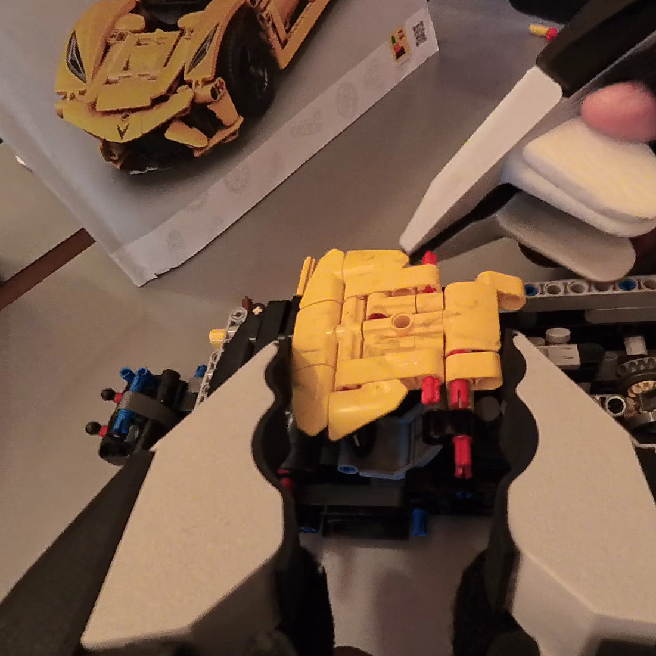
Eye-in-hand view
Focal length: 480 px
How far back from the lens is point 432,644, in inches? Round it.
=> 6 in.
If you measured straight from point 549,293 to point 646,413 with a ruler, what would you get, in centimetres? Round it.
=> 5 cm.
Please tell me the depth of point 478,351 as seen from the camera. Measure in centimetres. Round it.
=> 13 cm.
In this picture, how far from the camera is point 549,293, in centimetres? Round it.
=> 17 cm.
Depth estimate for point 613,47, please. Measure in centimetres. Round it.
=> 14 cm.
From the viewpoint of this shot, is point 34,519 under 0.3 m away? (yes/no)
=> Yes.
